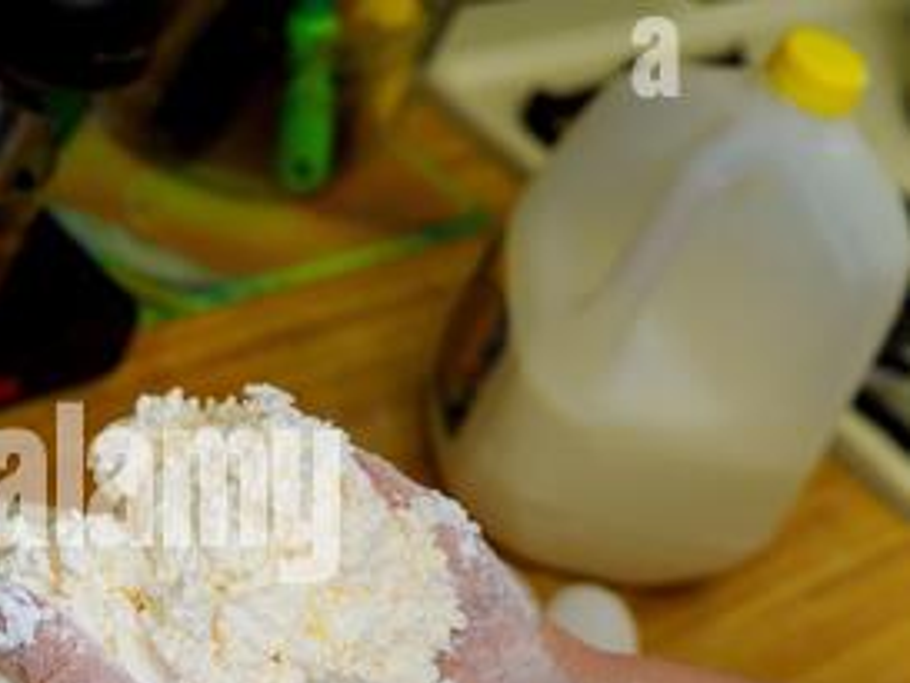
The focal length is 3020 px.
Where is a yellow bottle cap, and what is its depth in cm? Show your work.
Location: (818, 71)
Opposite edges: (775, 51), (861, 98)
Size in pixels = √((861 - 775)² + (98 - 51)²) = 98 px
Physical size ≈ 3.8 cm
Depth = focal length × physical size / size in pixels = 3020 × 3.8 / 98 = 117.1 cm
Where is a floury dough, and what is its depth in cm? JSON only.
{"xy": [235, 604], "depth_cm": 93.3}
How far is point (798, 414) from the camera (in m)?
1.204
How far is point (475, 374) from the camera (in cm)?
123.9
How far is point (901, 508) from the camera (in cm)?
133.9
